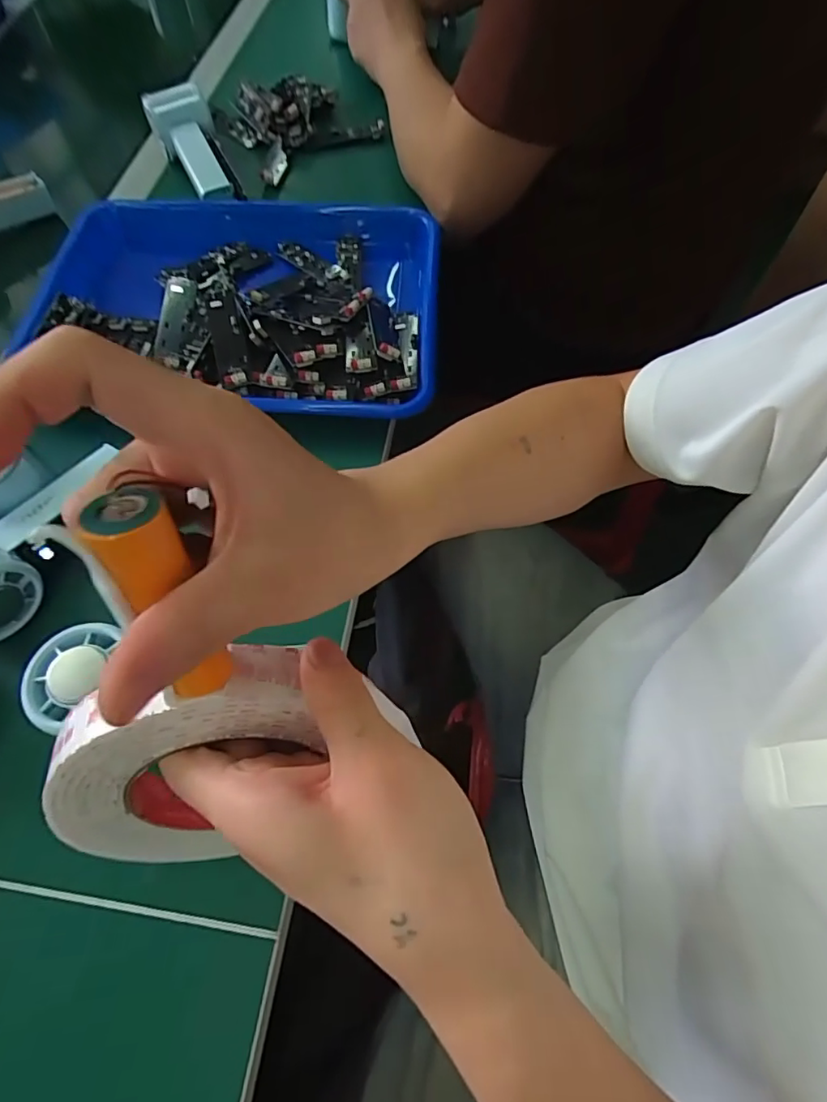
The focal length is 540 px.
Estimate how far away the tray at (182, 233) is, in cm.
47.8
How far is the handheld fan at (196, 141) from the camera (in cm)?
56.1
